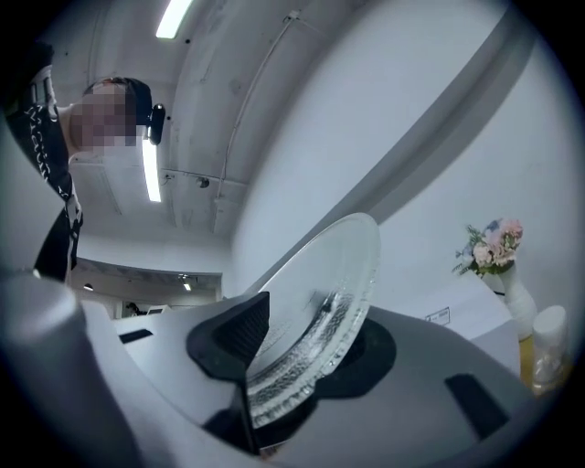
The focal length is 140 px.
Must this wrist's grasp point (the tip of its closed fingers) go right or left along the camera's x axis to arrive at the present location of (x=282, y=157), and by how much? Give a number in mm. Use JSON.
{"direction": "left", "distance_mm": 86}

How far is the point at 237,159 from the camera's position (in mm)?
1858

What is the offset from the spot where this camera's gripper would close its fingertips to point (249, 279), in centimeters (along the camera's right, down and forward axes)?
(-56.1, 58.8, 159.4)

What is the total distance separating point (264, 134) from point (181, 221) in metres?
2.58

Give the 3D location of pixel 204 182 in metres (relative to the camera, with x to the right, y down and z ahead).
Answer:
(-1.297, -0.705, 1.767)

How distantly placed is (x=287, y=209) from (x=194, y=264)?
103.28 inches

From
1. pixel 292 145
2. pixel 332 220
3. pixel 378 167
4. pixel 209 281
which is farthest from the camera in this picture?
pixel 209 281

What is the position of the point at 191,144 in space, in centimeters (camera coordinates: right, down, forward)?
(-148.0, -125.1, 155.9)

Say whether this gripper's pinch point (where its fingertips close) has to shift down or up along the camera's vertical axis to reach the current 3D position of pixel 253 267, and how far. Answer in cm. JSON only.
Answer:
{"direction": "down", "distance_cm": 39.4}

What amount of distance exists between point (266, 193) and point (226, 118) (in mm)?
1258

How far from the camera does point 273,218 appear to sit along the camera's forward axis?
1250mm

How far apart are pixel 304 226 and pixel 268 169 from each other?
101.9cm

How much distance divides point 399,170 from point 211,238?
137.58 inches

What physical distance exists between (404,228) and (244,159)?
2130 millimetres

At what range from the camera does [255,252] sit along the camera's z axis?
1.56 m

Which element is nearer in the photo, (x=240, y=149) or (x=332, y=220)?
(x=332, y=220)

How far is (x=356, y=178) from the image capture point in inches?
22.40

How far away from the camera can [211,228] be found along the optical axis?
300.4cm

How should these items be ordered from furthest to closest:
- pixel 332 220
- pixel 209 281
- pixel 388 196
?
pixel 209 281, pixel 332 220, pixel 388 196

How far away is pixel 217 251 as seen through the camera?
9.492 ft

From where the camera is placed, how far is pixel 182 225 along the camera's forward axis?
2.71 meters

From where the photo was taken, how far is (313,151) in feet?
2.79

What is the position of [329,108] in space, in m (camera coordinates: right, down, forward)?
(0.251, -0.830, 0.740)

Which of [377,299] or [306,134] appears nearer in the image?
[377,299]

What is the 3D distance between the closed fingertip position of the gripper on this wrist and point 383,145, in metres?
0.66

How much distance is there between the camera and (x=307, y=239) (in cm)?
89.6
